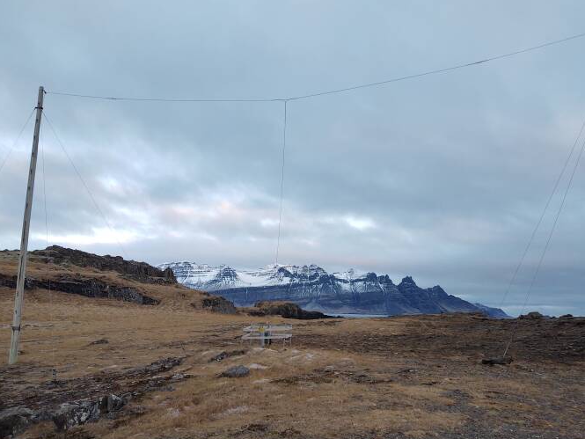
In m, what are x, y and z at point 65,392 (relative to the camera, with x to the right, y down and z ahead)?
(-7.99, 6.13, 15.79)

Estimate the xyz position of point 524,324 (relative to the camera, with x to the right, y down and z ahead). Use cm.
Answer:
(1659, 751, 3114)

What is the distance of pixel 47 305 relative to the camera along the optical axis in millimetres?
54798

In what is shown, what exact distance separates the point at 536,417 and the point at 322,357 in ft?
35.0

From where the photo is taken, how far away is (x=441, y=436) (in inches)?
352

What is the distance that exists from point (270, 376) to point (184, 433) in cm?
620

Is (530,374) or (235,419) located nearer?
(235,419)

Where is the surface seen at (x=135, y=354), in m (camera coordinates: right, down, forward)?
(-8.94, 7.69, 25.43)

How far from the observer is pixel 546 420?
32.4 feet

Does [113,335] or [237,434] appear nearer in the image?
[237,434]

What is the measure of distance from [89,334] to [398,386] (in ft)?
102

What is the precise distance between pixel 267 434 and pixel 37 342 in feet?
92.3

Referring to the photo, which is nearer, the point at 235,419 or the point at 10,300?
the point at 235,419

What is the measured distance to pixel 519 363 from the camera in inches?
718

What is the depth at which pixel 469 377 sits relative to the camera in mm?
15469

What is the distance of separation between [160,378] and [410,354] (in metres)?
12.3

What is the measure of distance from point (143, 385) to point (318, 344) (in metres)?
14.8

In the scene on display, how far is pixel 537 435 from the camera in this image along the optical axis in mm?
8807

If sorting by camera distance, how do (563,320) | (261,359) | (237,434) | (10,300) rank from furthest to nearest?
(10,300) → (563,320) → (261,359) → (237,434)

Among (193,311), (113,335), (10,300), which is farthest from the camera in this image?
(193,311)

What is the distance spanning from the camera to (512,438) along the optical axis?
868 centimetres

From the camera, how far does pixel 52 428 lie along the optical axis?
11062 mm

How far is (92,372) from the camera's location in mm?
19795
